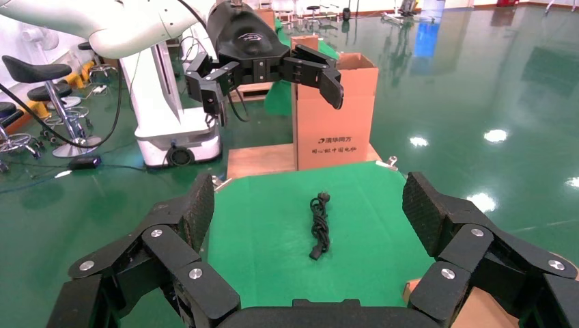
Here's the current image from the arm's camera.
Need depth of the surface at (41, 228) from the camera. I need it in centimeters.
About 177.7 centimeters.

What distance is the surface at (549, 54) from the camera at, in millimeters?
About 3809 millimeters.

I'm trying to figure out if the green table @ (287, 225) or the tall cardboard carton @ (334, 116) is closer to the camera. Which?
The green table.

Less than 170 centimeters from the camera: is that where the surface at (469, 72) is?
No.

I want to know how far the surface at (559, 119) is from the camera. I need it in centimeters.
About 243.0 centimeters.

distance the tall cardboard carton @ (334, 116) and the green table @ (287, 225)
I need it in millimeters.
About 932 millimeters.

